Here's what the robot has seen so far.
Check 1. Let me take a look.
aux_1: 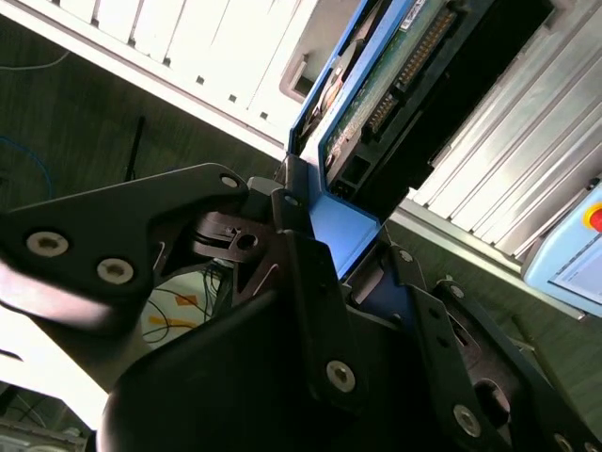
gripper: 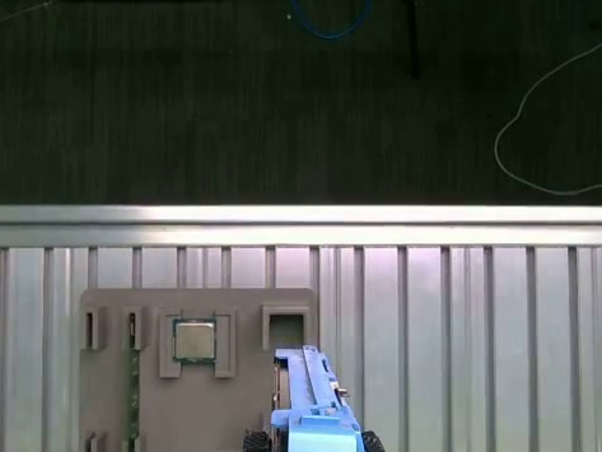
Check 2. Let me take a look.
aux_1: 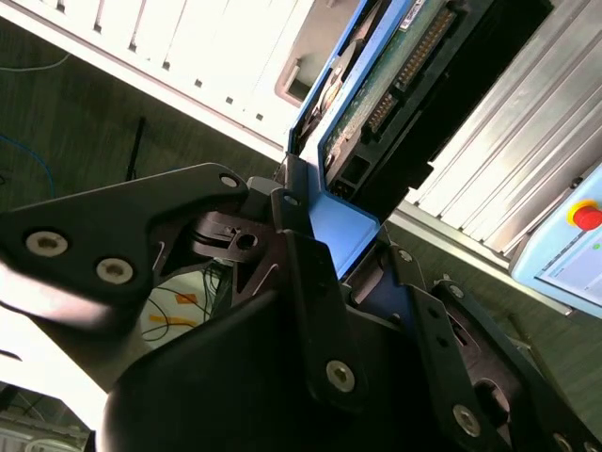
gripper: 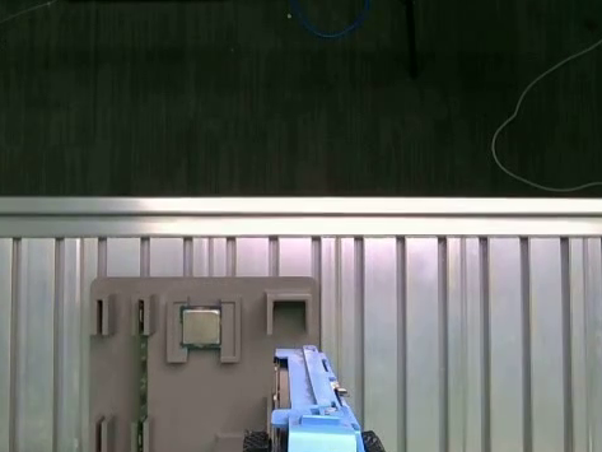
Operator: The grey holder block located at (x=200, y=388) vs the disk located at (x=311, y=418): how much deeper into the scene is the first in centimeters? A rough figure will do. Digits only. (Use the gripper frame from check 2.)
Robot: 30
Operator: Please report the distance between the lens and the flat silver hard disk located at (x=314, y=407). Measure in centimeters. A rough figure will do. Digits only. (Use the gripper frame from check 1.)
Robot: 15
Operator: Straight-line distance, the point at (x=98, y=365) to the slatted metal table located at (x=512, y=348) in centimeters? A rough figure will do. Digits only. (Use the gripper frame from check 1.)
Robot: 37
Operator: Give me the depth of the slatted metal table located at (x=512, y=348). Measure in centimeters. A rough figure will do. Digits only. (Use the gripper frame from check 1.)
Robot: 46
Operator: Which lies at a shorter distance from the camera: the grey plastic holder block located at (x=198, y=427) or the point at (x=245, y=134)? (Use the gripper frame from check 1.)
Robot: grey plastic holder block located at (x=198, y=427)
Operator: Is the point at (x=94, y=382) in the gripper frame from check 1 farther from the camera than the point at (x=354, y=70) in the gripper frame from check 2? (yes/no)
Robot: no
